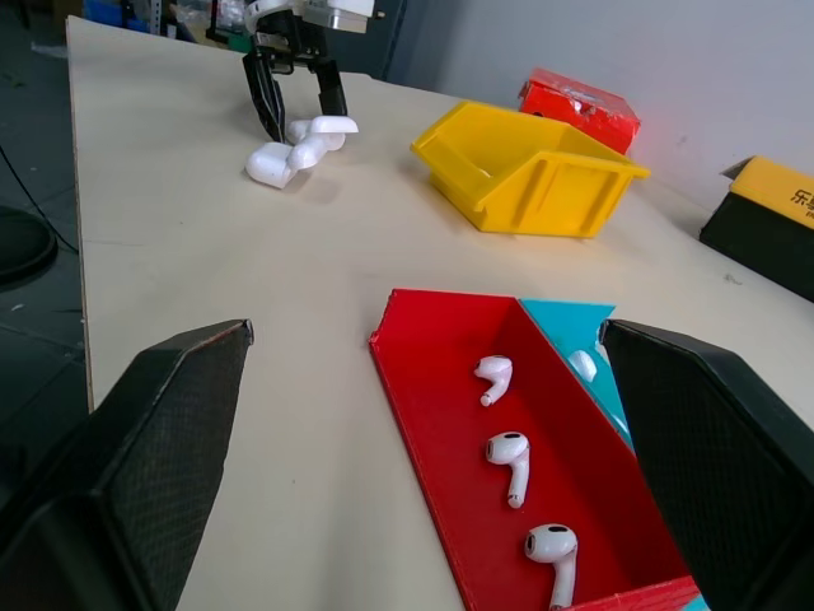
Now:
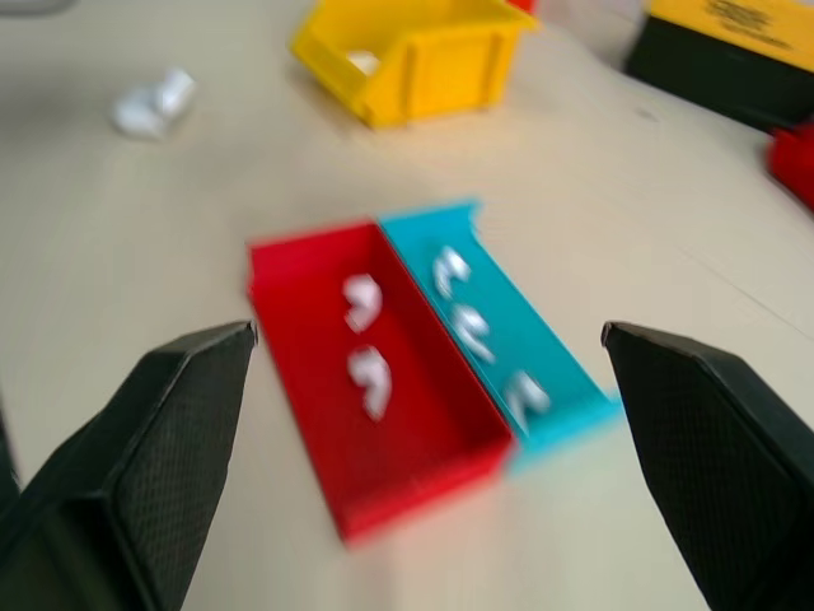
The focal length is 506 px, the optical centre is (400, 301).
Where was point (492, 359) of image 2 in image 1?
hidden
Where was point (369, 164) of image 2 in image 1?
[483, 259]
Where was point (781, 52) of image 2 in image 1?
out of view
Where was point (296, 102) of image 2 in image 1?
[412, 193]
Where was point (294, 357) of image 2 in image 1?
[421, 423]
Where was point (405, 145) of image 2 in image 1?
[515, 252]
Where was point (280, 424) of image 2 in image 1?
[407, 495]
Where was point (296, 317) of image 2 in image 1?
[422, 382]
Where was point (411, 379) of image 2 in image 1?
[552, 478]
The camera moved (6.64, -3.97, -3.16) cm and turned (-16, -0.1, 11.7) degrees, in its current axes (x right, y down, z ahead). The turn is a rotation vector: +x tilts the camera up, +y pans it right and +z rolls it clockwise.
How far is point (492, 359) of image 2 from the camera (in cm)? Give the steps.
Same point in image 1: hidden, so can't triangulate
Depth: about 26.2 cm
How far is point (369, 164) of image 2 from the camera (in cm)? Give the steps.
Same point in image 1: (483, 259)
Lens distortion: small
With the camera's turn undone = (483, 259) rotated by (16, 0.1, -11.7) degrees = (464, 92)
Shift in x = 464 - 369 = 95 px
Pixels from centre = 464 - 400 = 64 px
Depth = (focal length * move right - pixels from centre * move ahead) / shift = (506 * 6.64 - 64 * (-3.16)) / 95 = (3359.84 - (-202.24)) / 95 = 3562.08 / 95 = 37.5 cm
